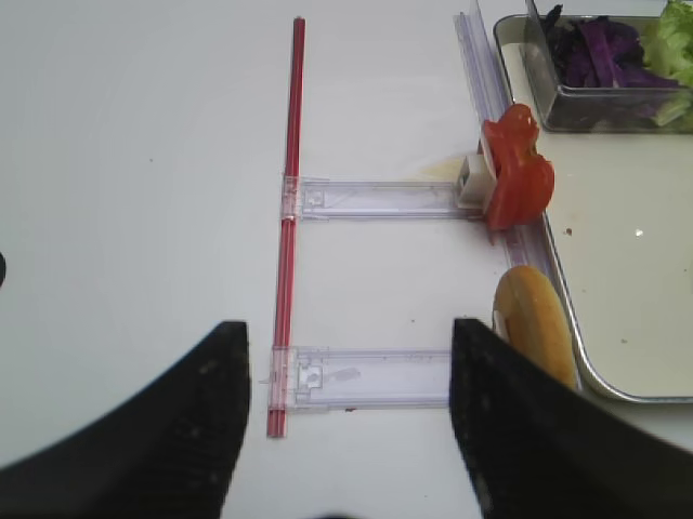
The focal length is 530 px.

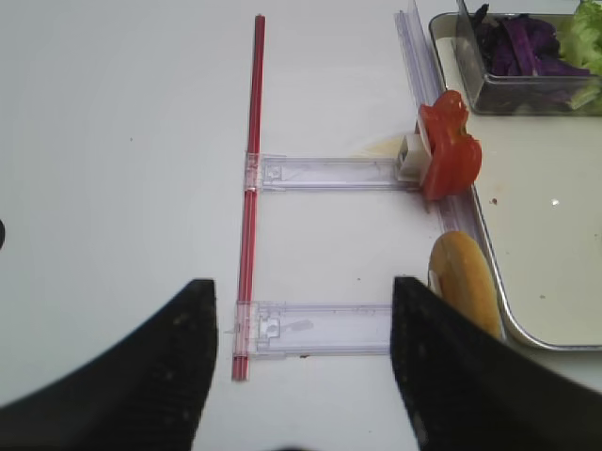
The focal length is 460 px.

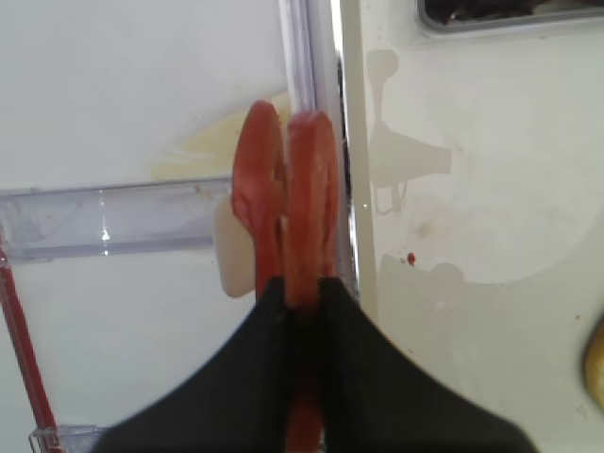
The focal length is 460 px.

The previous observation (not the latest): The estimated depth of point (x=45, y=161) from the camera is 411 millimeters.
